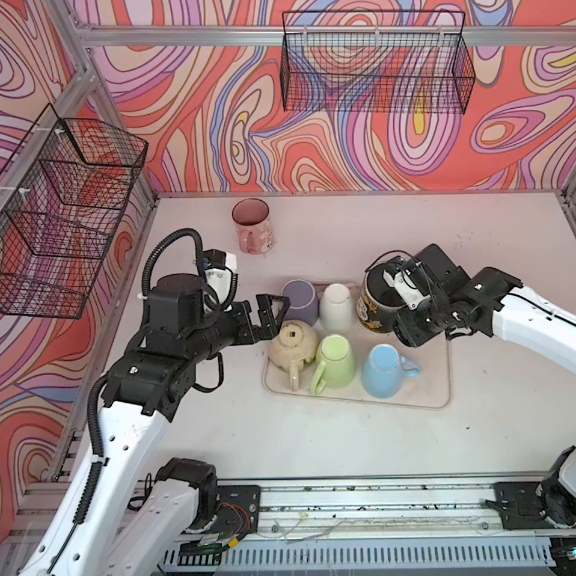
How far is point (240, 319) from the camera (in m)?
0.643
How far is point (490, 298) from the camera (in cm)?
56.6
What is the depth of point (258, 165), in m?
1.202
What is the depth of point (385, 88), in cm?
103.4
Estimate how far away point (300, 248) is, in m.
1.114
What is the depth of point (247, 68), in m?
0.990
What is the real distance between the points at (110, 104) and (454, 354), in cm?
95.7
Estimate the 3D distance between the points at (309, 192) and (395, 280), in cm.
58.5
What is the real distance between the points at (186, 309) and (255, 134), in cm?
68.2
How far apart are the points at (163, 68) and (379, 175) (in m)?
0.595
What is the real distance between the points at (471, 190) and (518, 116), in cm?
25.4
